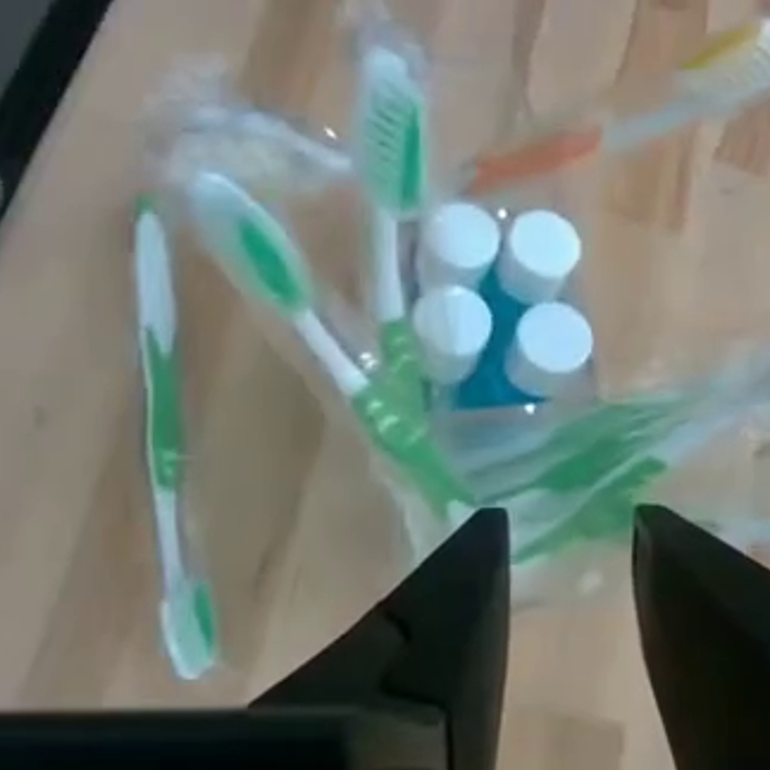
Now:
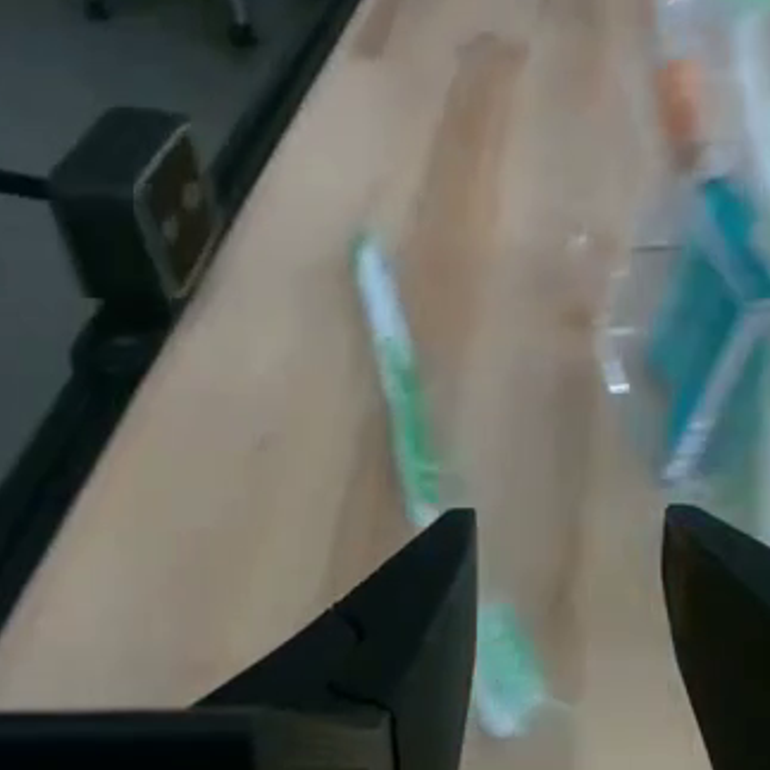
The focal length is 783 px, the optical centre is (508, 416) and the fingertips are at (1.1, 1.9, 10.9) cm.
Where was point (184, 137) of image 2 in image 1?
out of view
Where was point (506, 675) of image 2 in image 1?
[188, 632]
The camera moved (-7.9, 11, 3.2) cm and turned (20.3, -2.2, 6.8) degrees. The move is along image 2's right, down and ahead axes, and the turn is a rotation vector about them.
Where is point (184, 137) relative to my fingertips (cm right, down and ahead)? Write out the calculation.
Match in image 1: out of view, so can't triangulate
Estimated depth ≈ 23.9 cm
Right of the camera = (x - centre x) · depth / focal length = (184 - 508) · 23.9 / 783 = -9.9 cm
Down from the camera = (y - centre y) · depth / focal length = (137 - 416) · 23.9 / 783 = -8.5 cm
Offset = (right, down, depth) - fingertips = (-9.9, -8.5, 23.9) - (1.1, 1.9, 10.9) = (-11.0, -10.4, 13.0) cm
Between the fingers? no
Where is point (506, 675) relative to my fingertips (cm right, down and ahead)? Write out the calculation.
Match in image 1: (188, 632)
Lens distortion: small
Corrected for the turn = (188, 632) rotated by (-20.3, 2.2, -6.8) degrees = (215, 1017)
Parallax in y = 1017 - 675 = 342 px
Pixels from centre = 1017 - 416 = 601 px
Depth = (focal length · move down - pixels from centre · move ahead) / parallax = (783 · 11 - 601 · 3.2) / 342 = (8613 - 1923.2) / 342 = 6689.8 / 342 = 19.6 cm
Right of the camera = (x - centre x) · depth / focal length = (506 - 508) · 19.6 / 783 = -0.1 cm
Down from the camera = (y - centre y) · depth / focal length = (675 - 416) · 19.6 / 783 = 6.5 cm
Offset = (right, down, depth) - fingertips = (-0.1, 6.5, 19.6) - (1.1, 1.9, 10.9) = (-1.2, 4.6, 8.7) cm
Between the fingers? no
